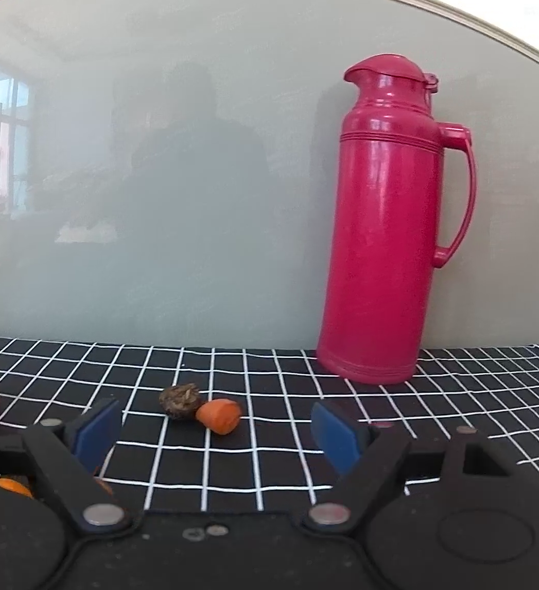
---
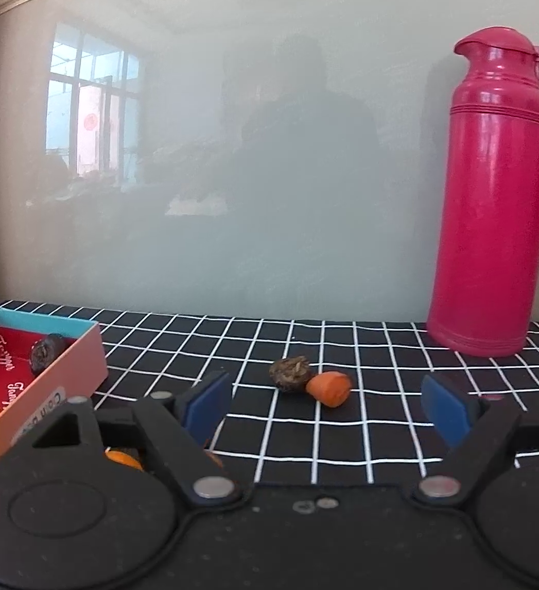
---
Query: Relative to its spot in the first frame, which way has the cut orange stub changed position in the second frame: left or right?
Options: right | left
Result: right
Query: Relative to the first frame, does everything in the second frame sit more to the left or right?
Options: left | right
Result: right
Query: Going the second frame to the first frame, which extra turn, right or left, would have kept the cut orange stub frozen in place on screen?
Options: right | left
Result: left
